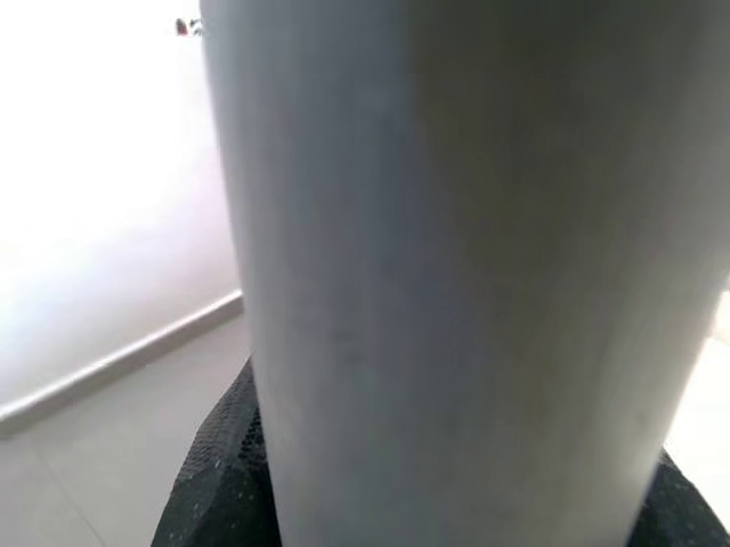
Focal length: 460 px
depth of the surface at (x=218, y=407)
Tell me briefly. About 72 mm from the camera.
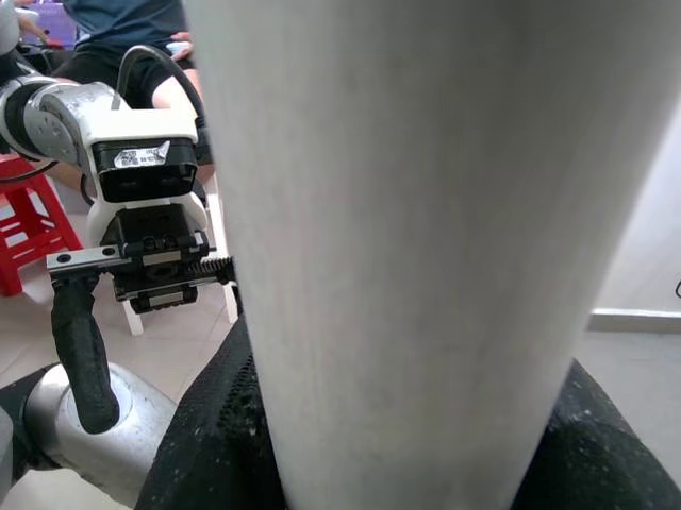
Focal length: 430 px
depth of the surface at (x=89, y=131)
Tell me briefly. About 203 mm from the camera.
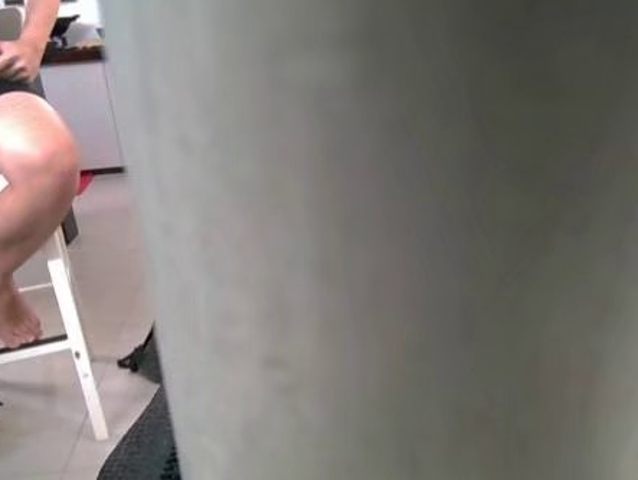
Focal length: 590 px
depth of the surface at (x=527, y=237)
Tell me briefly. About 50 mm from the camera.
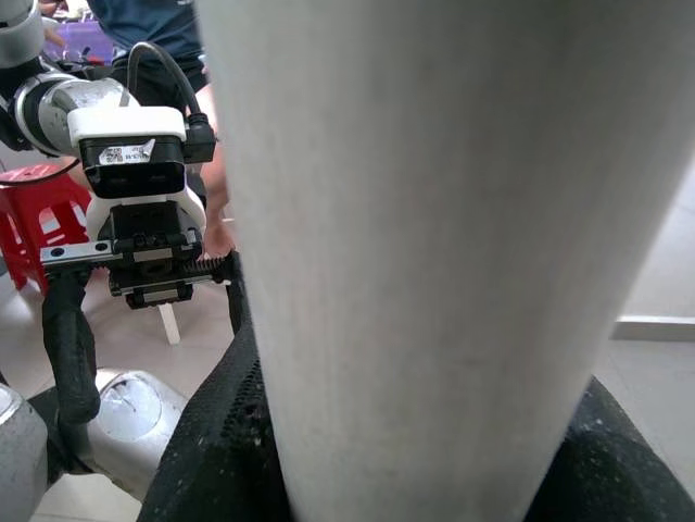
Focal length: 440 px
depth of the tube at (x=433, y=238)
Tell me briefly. About 42 mm from the camera.
